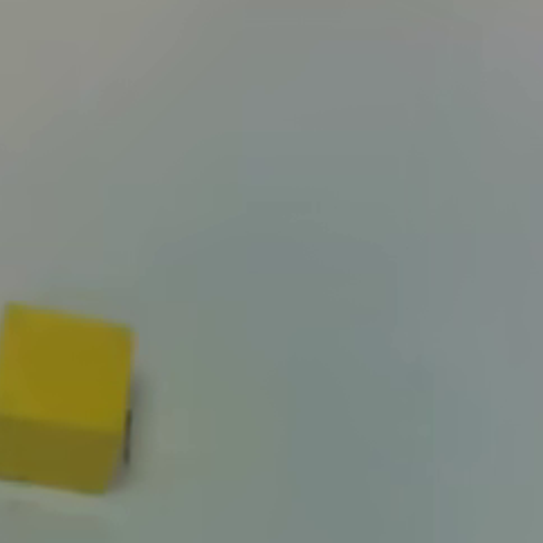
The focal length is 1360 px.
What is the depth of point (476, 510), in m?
0.458
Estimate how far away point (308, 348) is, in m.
0.474
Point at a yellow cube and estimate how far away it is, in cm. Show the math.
Location: (54, 416)
Endpoints: (44, 482), (74, 317)
Size in the image = √((74 − 44)² + (482 − 317)²) = 168 px
Real size ≈ 5.0 cm
Depth = focal length × real size / size in the image = 1360 × 5.0 / 168 = 40.5 cm
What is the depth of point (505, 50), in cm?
58.8
